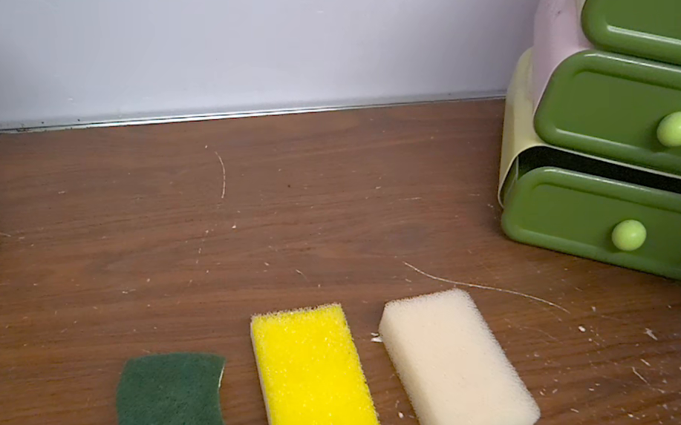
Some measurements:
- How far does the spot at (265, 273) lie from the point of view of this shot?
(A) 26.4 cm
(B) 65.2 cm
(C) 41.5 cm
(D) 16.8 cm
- C
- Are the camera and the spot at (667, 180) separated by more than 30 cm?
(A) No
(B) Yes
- B
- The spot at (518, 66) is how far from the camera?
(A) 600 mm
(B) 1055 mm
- A
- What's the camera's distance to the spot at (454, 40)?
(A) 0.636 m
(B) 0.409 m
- A
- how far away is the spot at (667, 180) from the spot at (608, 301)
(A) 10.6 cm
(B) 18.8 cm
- A
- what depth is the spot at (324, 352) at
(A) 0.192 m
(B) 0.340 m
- B
